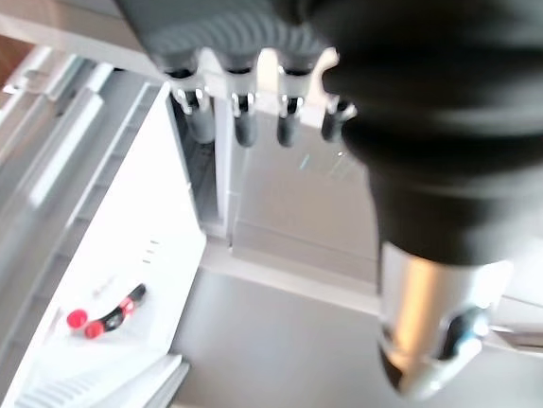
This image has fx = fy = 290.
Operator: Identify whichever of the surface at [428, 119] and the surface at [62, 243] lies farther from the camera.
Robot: the surface at [62, 243]
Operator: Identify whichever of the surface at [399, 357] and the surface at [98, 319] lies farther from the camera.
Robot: the surface at [98, 319]
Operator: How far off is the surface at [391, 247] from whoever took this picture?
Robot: 2.8 in
